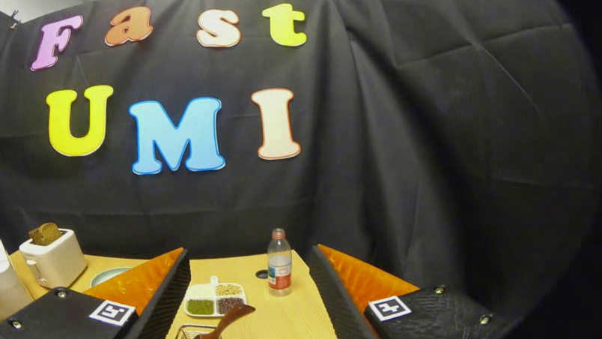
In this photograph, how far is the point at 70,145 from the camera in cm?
62.5

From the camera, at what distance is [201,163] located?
857mm

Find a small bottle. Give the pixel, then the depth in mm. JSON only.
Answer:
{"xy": [279, 262], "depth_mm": 564}

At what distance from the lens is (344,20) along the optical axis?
1020 mm

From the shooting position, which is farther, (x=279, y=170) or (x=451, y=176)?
(x=279, y=170)

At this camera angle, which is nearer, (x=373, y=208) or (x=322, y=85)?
(x=373, y=208)

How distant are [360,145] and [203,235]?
0.747m

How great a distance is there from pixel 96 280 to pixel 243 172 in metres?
0.707

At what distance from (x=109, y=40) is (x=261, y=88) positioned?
740mm

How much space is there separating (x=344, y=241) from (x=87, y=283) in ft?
3.140

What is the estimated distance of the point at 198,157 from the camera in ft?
2.794

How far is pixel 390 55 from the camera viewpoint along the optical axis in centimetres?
80.2

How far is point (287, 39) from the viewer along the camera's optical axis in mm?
961

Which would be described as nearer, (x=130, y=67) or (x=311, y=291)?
(x=311, y=291)

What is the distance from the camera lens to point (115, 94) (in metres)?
0.699

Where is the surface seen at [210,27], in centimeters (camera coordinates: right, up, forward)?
(-36.5, 70.7, 83.3)

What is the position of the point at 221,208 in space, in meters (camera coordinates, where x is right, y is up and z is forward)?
(-0.302, -0.175, 0.890)

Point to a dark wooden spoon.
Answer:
(219, 329)

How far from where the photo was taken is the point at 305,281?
647mm
